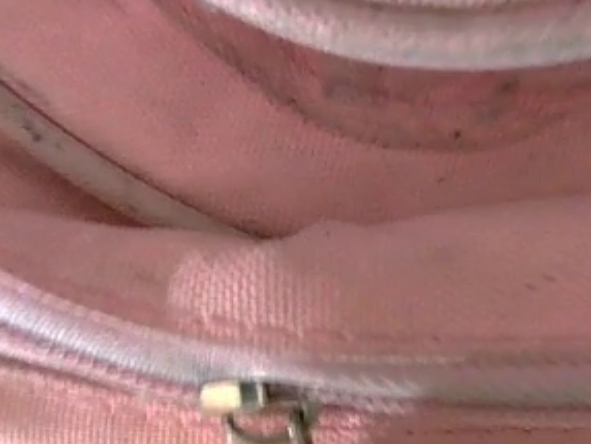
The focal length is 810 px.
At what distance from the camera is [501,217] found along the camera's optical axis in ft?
0.33

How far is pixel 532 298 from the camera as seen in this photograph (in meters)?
0.09

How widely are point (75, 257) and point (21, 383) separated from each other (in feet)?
0.06

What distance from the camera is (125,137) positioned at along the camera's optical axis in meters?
0.12

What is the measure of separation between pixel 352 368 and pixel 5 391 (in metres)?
0.04

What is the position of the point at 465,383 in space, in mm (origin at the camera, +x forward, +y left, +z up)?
(92, -20, -19)

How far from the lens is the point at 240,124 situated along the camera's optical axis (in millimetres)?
123

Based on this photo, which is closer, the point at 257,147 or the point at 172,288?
the point at 172,288

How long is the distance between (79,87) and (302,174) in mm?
35

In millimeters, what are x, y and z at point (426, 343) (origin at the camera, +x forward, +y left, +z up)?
(92, -15, -14)

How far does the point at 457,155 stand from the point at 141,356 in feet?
0.18

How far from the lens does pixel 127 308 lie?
9.5 centimetres

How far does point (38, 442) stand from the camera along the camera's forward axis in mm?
100

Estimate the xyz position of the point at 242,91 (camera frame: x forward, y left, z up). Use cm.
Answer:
(12.4, 0.8, 1.9)

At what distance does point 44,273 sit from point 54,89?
37mm

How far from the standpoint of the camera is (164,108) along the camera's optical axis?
123 millimetres

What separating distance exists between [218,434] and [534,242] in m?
0.05

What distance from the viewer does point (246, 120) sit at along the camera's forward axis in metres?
0.12

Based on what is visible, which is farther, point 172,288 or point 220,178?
point 220,178

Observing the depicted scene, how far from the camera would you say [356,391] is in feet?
0.31
